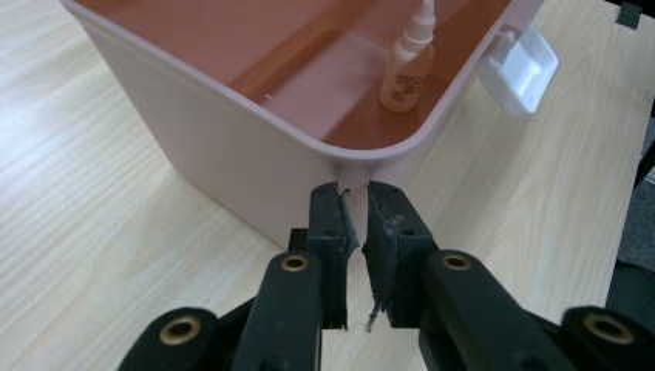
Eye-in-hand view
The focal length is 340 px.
<question>What depth does the camera see the spot at pixel (490, 175) at? Answer in a sentence.</question>
<answer>I'd estimate 9.5 inches.</answer>
<question>Okay, the spot at pixel (339, 296) versus the spot at pixel (552, 129): which one's closer to the camera? Tell me briefly.</question>
<answer>Looks like the spot at pixel (339, 296).</answer>
<question>If you stretched a string from the spot at pixel (490, 175) straight to the spot at pixel (552, 129), how long would it be? Tell me briefly.</question>
<answer>Looks like 3.2 inches.</answer>
